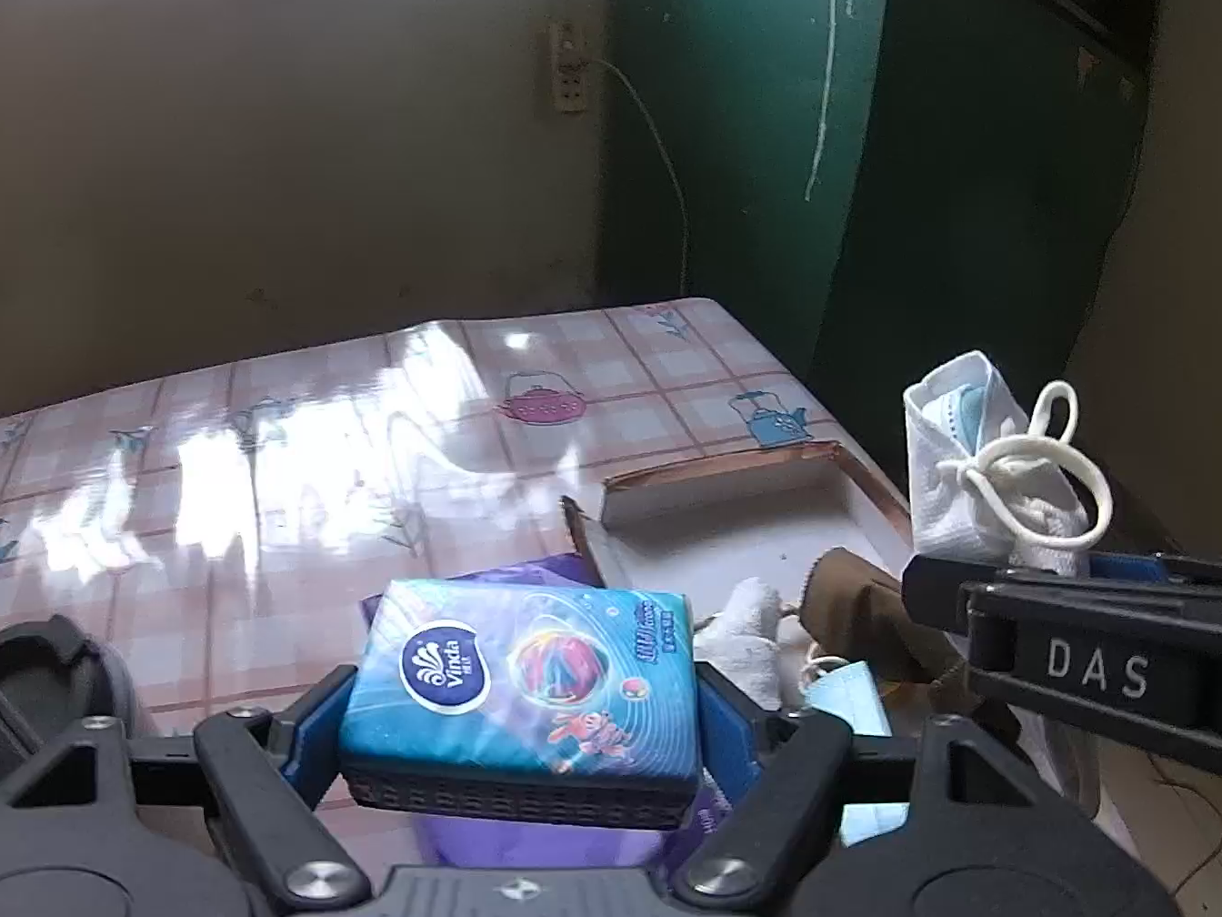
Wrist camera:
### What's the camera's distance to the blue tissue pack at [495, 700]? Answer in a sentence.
The camera is separated from the blue tissue pack at [495, 700] by 124 mm.

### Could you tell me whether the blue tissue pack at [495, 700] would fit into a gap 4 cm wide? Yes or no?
No.

